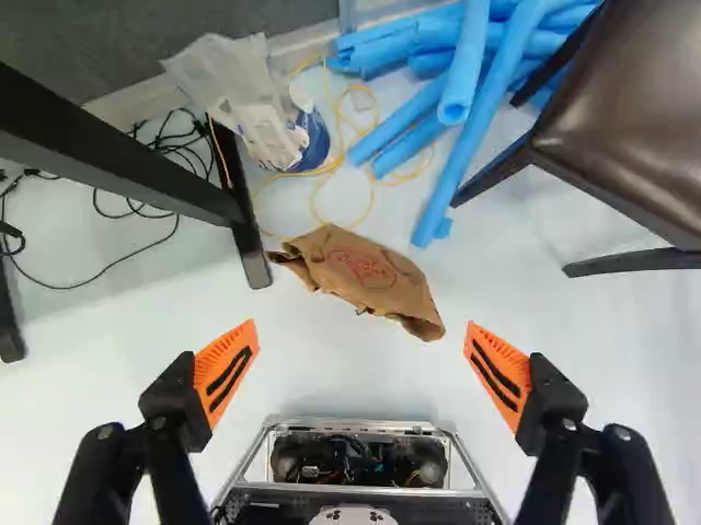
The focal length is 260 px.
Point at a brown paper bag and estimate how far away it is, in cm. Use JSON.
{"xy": [340, 263], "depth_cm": 58.6}
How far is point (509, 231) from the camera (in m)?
0.823
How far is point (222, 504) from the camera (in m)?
0.457
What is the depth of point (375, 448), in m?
0.742
